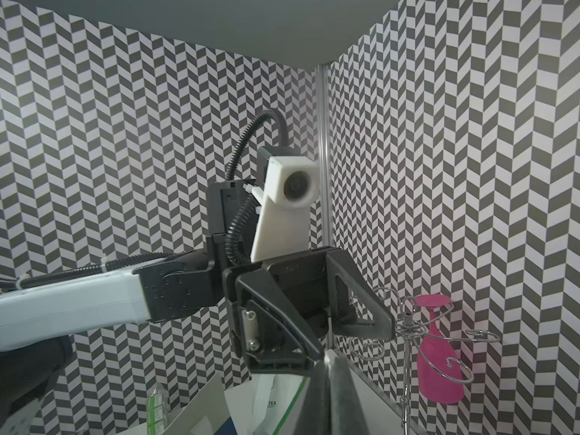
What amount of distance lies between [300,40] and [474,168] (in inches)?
21.05

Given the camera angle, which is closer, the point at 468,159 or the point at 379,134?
the point at 468,159

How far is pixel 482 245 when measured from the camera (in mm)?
418

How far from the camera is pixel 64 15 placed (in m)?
0.595

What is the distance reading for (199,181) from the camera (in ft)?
2.422

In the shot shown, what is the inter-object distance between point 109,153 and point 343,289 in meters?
0.670

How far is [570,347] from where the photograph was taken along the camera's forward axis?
302 millimetres

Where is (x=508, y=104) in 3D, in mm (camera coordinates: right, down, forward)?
(388, -188, 411)

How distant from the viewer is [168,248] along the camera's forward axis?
740mm

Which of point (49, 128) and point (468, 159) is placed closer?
point (468, 159)

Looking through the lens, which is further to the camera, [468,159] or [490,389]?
[468,159]

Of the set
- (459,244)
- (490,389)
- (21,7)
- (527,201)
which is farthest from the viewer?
(21,7)

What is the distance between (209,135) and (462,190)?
639mm

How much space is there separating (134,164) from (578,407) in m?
0.933

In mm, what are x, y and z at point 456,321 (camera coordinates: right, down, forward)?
(315, 184, 436)

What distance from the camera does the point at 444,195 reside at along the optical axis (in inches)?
19.12

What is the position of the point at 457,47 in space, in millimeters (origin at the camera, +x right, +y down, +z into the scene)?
(344, -326, 490)

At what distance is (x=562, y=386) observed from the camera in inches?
11.85

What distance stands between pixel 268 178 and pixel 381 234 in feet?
1.608

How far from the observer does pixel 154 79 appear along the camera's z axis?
66.5 centimetres

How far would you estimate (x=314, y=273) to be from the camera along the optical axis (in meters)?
0.234

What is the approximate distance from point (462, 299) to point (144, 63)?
852mm

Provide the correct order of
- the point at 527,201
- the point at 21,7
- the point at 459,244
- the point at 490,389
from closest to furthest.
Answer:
the point at 490,389 → the point at 527,201 → the point at 459,244 → the point at 21,7
